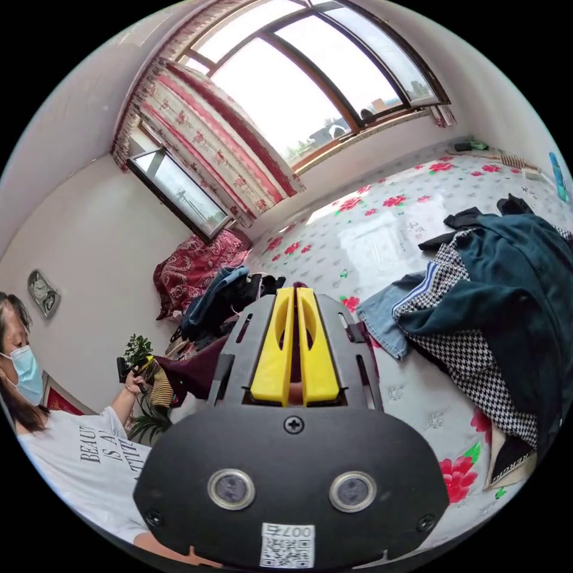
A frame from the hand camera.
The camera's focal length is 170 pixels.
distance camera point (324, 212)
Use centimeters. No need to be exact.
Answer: 151cm
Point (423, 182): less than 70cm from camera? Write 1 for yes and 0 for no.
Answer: 0
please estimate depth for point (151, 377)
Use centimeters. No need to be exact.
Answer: 105cm
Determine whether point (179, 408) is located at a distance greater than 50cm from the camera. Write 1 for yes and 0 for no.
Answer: 1
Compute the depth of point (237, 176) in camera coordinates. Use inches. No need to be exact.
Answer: 66in
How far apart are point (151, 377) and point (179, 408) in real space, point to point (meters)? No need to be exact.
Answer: 0.50m
